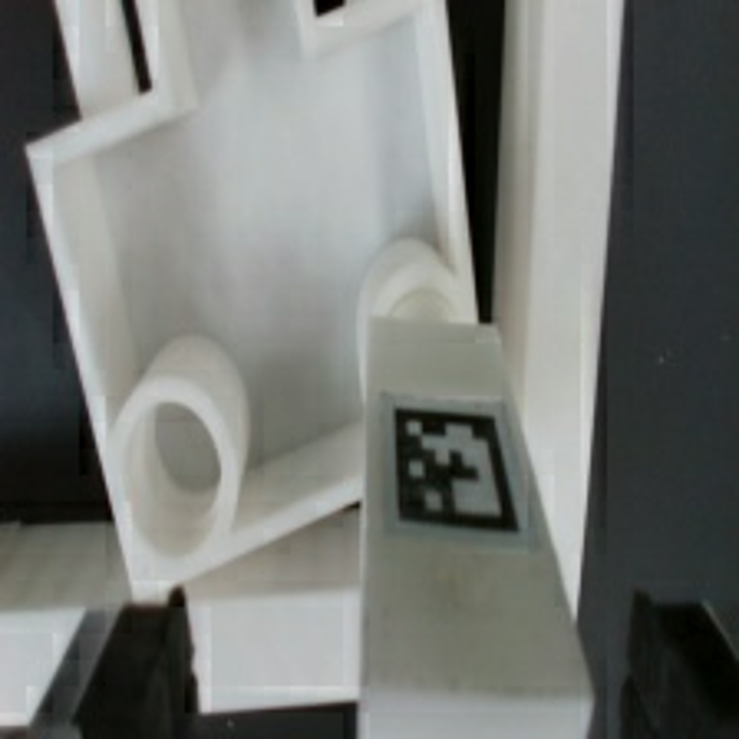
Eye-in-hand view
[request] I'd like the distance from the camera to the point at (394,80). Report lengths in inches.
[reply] Roughly 6.0 inches from the viewpoint.
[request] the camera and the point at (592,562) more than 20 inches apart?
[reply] no
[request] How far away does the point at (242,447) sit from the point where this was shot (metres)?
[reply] Somewhere near 0.149 metres.
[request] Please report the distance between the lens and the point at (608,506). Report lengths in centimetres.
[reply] Roughly 18.3 centimetres.
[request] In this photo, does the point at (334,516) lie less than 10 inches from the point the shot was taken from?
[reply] yes
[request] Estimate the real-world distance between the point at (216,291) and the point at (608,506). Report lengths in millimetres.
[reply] 138 millimetres or so.
